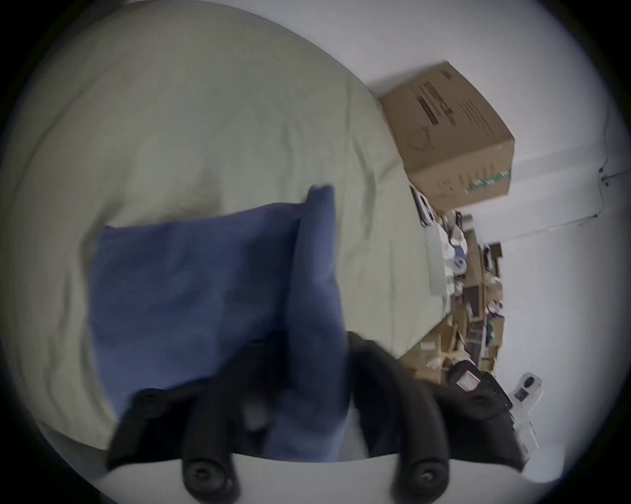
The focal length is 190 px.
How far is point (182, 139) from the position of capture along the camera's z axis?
14.3 cm

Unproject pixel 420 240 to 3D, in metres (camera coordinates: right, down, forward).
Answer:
(0.370, -0.045, 0.593)

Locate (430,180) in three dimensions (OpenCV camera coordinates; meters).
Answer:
(0.493, -0.312, 0.673)

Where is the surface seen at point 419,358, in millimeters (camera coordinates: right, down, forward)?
(679, 693, 971)

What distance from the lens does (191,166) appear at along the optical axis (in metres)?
0.149

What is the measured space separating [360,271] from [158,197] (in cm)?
29.0

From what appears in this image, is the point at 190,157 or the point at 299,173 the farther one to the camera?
the point at 299,173

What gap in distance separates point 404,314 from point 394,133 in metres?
0.797

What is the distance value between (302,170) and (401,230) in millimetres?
334

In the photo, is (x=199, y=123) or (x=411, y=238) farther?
(x=411, y=238)

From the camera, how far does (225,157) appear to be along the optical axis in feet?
0.578

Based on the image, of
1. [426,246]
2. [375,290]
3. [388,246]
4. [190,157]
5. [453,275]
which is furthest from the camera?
[453,275]

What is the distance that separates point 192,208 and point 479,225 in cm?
312.5

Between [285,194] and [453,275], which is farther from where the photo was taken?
[453,275]

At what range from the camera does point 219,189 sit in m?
0.168

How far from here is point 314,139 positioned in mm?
286

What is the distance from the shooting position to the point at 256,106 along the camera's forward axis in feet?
0.706

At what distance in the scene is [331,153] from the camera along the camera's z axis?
0.310m

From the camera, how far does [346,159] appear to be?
0.341m

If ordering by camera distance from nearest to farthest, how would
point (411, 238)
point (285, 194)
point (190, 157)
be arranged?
point (190, 157) < point (285, 194) < point (411, 238)

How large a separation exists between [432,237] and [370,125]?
0.465m

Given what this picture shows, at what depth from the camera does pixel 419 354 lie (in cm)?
98.6

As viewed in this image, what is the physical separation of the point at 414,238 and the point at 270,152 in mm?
497
